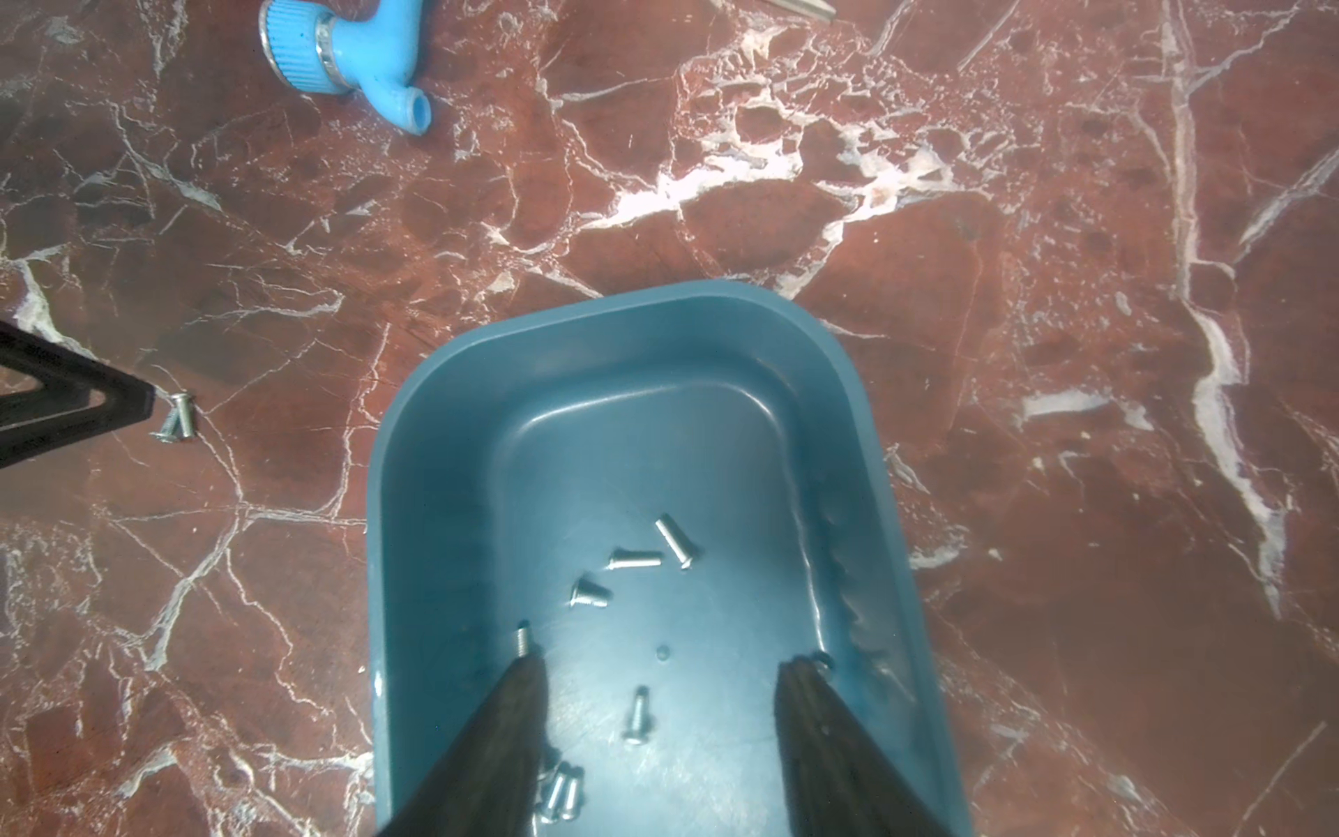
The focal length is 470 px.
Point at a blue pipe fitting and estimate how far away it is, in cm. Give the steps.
Pixel: (328, 54)
Edges: (272, 67), (414, 67)
Span in pixels = 414 - 272 = 142 px
Real span: about 7.0 cm
Depth = focal length * real span / span in pixels = 470 * 7.0 / 142 = 23.2 cm
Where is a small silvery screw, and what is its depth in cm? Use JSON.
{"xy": [639, 722], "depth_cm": 19.5}
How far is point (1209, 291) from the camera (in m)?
0.201
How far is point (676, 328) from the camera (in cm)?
17.6
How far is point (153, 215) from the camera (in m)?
0.271
